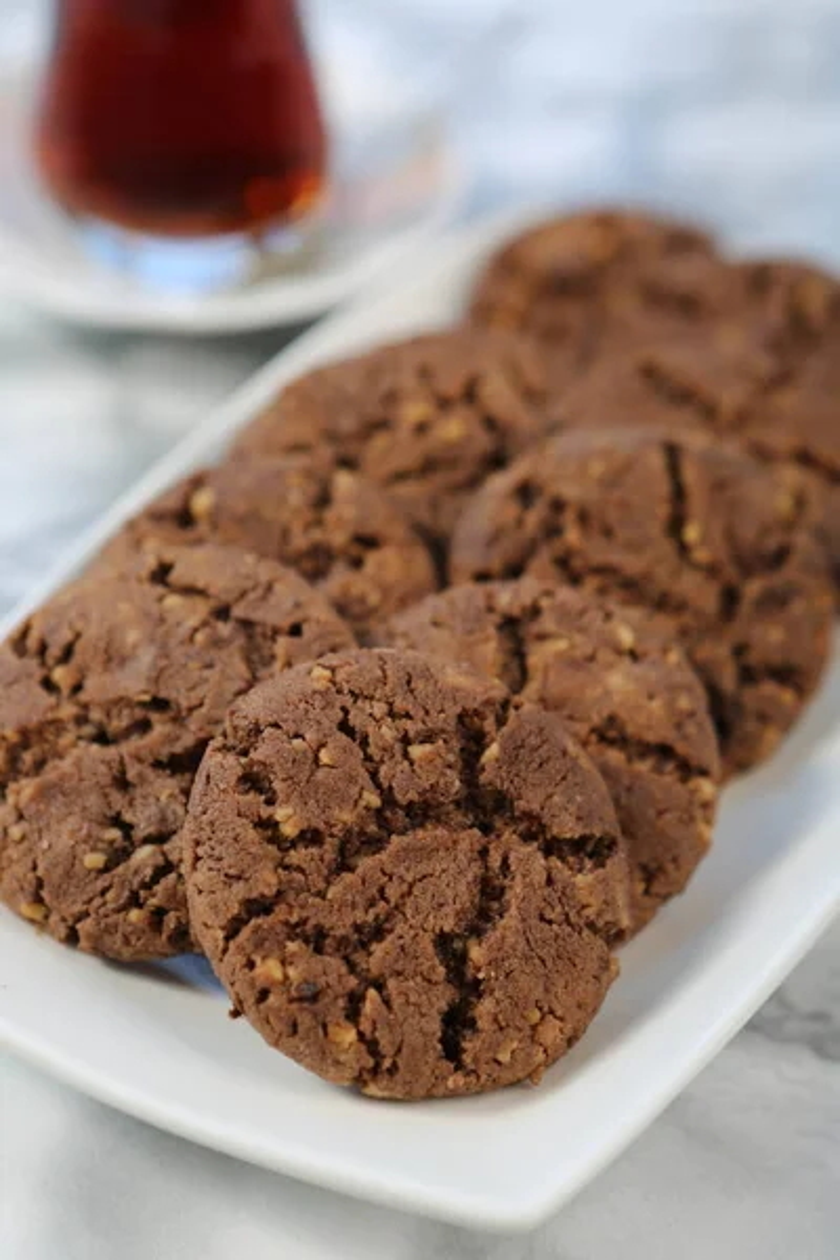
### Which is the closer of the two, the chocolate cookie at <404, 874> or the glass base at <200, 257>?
The chocolate cookie.

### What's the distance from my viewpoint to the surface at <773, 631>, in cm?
39.4 cm.

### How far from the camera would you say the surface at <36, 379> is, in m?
0.493 m.

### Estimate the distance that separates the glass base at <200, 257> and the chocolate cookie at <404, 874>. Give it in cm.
19.3 cm.

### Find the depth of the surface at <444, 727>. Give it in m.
0.343 m.

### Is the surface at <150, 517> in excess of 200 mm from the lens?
Yes.

